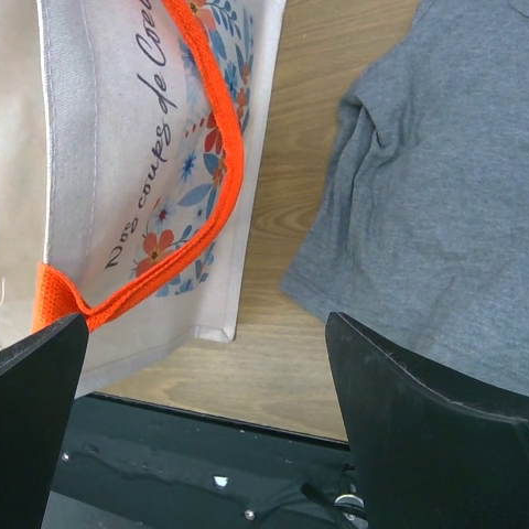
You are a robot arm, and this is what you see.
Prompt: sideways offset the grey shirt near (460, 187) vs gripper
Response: 16.5 cm right, approximately.

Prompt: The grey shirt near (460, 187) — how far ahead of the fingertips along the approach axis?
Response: 14.1 cm ahead.

